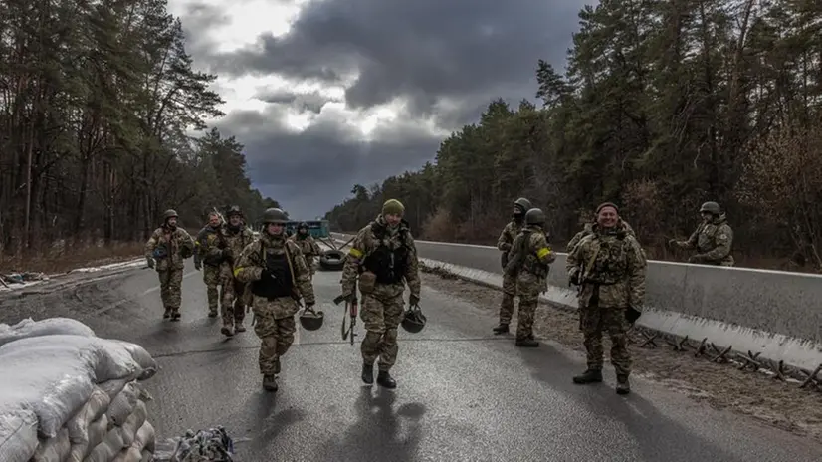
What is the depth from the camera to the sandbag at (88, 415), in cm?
304.8
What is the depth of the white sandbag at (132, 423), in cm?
378.7
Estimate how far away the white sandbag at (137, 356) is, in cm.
427.3
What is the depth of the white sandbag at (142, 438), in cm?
396.5
